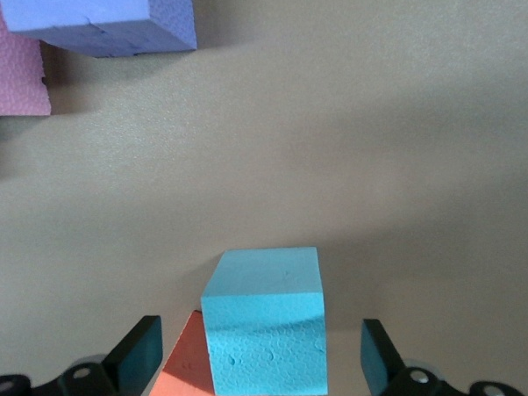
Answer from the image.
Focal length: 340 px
[request] Cutting a strip off one side of this photo to lose the light blue block @ (261,300) but keep the bright pink block @ (24,97), which side should I cut, right or left?
a) right
b) left
[reply] a)
[request] Pulling the bright pink block @ (24,97) to centre it in the picture: is the trailing edge its right or left side?
a) left
b) right
[reply] a)
[request] In a 180-degree rotated copy of this photo, is the gripper to the left of the orange block @ (184,390)?
a) yes
b) no
[reply] a)
